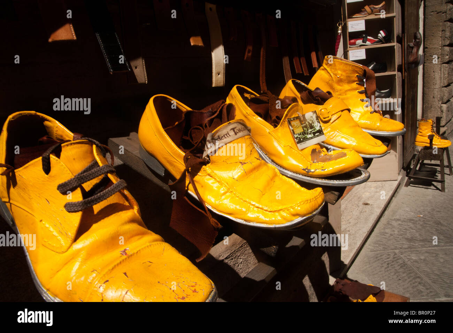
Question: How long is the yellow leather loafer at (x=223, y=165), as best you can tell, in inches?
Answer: ~12.0 in

